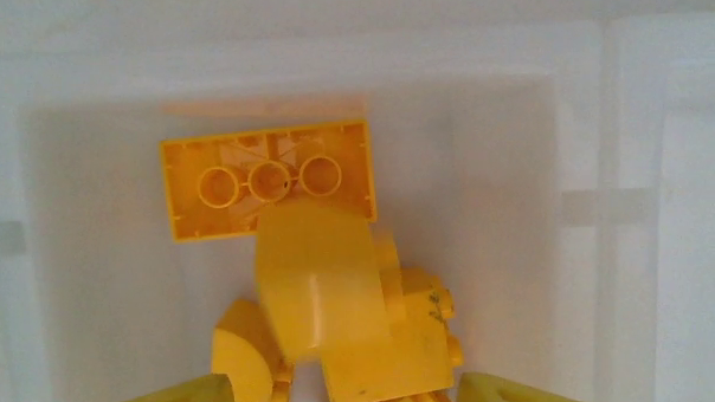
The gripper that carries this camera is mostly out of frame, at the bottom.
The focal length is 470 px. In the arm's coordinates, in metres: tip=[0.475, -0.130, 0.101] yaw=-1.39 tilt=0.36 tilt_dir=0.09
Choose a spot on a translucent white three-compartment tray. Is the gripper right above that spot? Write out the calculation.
Translucent white three-compartment tray: at (76, 238)
Where the gripper would land: (340, 346)
Offset right in the picture ≈ -0.059 m
Offset up in the picture ≈ 0.031 m
Picture right, in the arm's axes = (cos(yaw), sin(yaw)) = (cos(-1.39), sin(-1.39)) = (0.180, -0.984)
Picture up, in the arm's axes = (-sin(yaw), cos(yaw)) = (0.984, 0.180)
Move = offset right * picture right + offset up * picture up = -0.059 * (0.180, -0.984) + 0.031 * (0.984, 0.180) = (0.020, 0.064) m
Goal = tip + move = (0.475, -0.130) + (0.020, 0.064) = (0.495, -0.066) m
Distance to move = sqrt(0.020^2 + 0.064^2) = 0.067 m
Lined up (within 0.02 m)? 0.067 >= 0.02, so no
